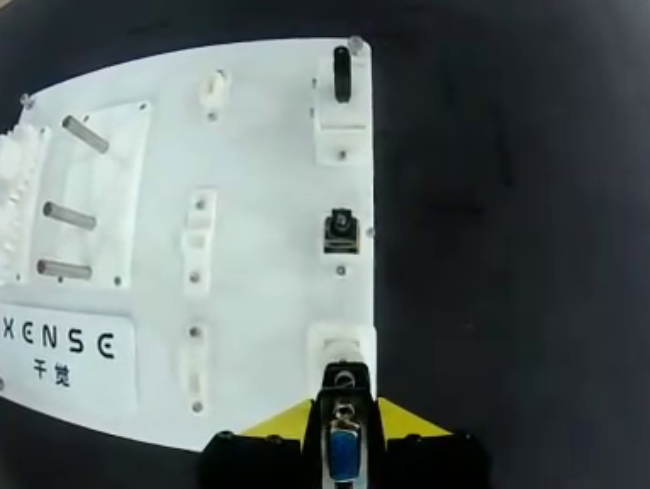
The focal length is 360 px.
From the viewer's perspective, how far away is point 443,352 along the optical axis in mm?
184

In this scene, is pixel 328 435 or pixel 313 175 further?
pixel 313 175

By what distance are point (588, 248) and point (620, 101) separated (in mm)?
146

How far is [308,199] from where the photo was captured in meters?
0.19

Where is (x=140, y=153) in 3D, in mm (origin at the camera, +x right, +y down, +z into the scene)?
(-114, -57, 196)

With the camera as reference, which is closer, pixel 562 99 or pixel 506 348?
pixel 506 348

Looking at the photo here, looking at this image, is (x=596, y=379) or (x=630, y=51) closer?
(x=596, y=379)

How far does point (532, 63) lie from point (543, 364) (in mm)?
215

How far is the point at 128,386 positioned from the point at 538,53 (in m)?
0.36

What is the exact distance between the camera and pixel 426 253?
19.3 centimetres

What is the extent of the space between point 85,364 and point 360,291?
176 mm

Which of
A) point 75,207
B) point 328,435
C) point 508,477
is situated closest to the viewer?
point 328,435

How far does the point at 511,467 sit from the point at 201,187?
253 mm

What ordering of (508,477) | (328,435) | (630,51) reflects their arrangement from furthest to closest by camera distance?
(630,51), (508,477), (328,435)

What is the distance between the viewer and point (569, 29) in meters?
0.22

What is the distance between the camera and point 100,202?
0.624 feet

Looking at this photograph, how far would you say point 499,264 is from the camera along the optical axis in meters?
0.19

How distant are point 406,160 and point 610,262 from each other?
0.16 m

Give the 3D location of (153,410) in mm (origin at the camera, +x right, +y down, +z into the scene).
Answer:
(-102, 93, 176)

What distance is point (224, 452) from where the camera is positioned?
7.5 centimetres

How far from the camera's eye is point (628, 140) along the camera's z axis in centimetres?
20.1

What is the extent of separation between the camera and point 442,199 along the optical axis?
0.20 meters

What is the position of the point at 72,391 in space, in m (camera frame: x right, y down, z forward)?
(-0.168, 0.089, 0.177)
